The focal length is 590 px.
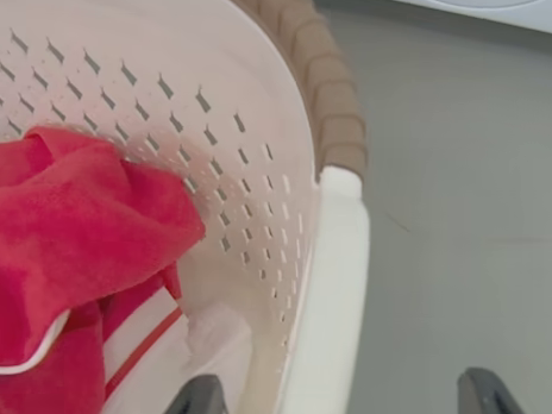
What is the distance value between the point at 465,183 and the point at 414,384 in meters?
0.098

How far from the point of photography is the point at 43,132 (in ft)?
0.639

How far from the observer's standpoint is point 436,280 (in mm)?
255

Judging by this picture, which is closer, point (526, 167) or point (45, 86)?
point (45, 86)

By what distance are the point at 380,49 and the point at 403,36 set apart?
0.048ft

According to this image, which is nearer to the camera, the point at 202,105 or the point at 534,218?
the point at 202,105

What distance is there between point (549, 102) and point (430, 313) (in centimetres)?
12.3

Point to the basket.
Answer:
(283, 2)

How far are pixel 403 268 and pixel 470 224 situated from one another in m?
0.038

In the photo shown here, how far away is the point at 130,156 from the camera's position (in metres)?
0.194

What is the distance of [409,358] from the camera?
0.790 feet

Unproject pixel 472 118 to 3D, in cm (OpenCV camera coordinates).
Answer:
(9.6, -4.3, 28.6)

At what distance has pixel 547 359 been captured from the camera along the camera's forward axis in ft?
0.779

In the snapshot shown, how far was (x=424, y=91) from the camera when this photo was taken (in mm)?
293

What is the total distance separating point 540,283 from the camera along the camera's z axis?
25.2cm

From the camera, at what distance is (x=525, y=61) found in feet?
0.965

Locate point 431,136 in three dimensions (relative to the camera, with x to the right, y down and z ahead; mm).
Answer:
(75, -34, 283)
